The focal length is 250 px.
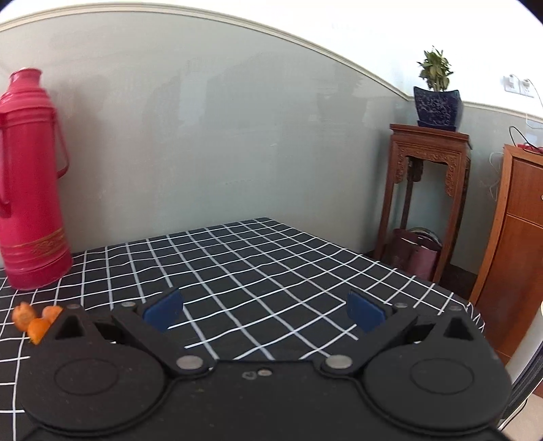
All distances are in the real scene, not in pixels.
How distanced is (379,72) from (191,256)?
3.475 ft

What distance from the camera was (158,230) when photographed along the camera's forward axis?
52.6 centimetres

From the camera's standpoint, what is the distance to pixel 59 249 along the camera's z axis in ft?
1.04

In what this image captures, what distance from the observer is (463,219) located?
915 millimetres

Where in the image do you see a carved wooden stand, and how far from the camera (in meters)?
(430,137), 0.679 meters

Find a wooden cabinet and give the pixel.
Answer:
(519, 237)

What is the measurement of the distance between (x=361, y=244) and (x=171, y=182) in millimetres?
833

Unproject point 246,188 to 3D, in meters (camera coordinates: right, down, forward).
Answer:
(-0.047, -0.106, 0.635)

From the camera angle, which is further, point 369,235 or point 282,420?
point 369,235

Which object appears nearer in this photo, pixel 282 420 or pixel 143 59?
pixel 282 420

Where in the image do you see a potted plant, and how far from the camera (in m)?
(436, 95), 0.649 m

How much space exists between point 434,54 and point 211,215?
3.342 ft

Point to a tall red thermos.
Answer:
[30, 183]

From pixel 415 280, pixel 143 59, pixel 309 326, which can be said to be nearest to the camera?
pixel 309 326

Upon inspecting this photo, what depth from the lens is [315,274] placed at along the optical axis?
389 mm

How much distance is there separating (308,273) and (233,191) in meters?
0.32

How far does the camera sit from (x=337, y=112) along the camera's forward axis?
755 mm

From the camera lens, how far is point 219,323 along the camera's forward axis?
0.27m

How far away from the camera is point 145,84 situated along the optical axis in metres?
0.42

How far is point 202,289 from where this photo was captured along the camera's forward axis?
33.7cm

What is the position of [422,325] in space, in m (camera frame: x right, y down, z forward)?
(0.055, 0.034, 0.072)
